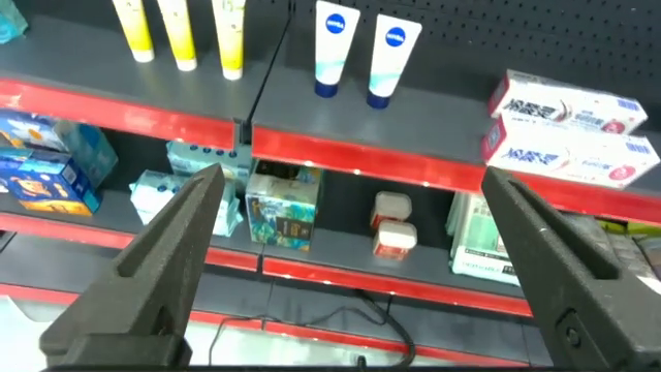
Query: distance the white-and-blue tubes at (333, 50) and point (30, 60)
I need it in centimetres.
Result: Best guess: 39.5 centimetres.
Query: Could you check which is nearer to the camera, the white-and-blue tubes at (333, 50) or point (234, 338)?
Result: The white-and-blue tubes at (333, 50), it seems.
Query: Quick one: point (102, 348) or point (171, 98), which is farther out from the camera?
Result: Point (171, 98), by depth.
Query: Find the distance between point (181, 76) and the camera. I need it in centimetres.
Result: 46.6 centimetres or so.
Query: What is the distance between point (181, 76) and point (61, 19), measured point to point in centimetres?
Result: Roughly 22.8 centimetres in a straight line.
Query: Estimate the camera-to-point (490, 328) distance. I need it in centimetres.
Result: Its depth is about 112.9 centimetres.
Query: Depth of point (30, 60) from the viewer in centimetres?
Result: It's 43.6 centimetres away.
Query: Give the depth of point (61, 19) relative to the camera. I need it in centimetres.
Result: Depth: 50.6 centimetres.
